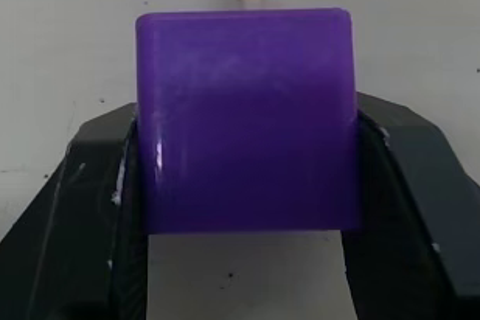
Query: Distance of the purple block at (246,118) from the lens?
Result: 80 mm
Query: will need to grip the purple block at (246,118), how wide is it
Result: 29 mm
